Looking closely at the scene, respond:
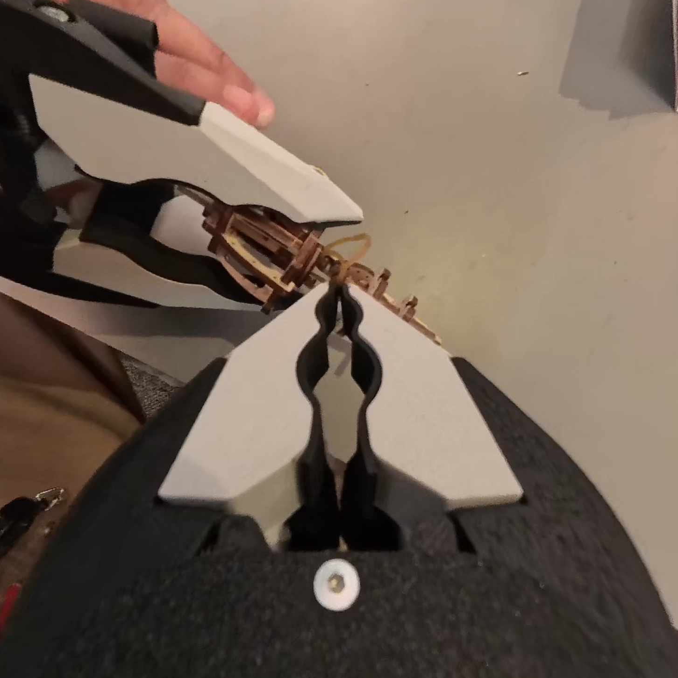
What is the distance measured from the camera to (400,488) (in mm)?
68

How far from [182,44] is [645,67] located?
0.987 feet

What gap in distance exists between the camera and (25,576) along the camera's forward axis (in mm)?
224

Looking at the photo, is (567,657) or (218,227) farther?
(218,227)

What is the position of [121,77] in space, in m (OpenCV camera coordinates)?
(-0.055, -0.067, 0.094)

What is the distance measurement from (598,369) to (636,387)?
0.024m

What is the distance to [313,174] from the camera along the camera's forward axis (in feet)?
0.424

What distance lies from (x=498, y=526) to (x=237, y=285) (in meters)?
0.135

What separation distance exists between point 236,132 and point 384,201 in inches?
4.70

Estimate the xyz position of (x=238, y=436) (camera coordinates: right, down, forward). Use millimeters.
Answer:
(-20, 19, 76)

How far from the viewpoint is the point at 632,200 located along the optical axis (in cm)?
23.1

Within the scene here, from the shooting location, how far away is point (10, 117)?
10.5 centimetres

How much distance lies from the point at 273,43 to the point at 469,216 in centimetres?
15.8

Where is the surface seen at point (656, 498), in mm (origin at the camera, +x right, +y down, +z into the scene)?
(172, 85, 205)

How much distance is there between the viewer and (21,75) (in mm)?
93

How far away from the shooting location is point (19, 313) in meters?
0.262

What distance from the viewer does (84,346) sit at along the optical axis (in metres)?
0.294

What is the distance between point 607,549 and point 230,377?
0.077 meters

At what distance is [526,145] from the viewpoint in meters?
0.229
